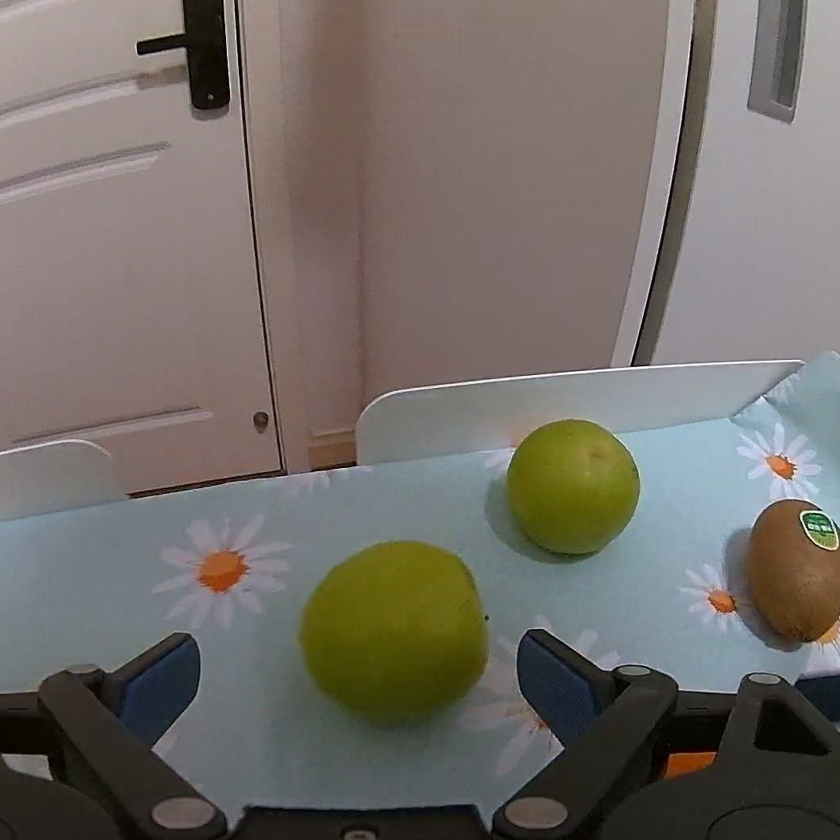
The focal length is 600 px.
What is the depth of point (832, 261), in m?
0.322
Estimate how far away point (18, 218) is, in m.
0.858
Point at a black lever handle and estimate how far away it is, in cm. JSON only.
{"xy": [200, 2], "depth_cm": 66.9}
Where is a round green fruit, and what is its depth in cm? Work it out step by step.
Position in the image: (392, 624)
Endpoints: (305, 658), (481, 606)
Span in the image = √((481 − 305)² + (658 − 606)²) = 184 px
Actual span ≈ 5.2 cm
Depth = focal length × actual span ÷ span in the image = 600 × 5.2 ÷ 184 = 17.0 cm
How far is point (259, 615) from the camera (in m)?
0.212
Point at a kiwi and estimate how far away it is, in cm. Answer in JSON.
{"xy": [797, 552], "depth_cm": 18.6}
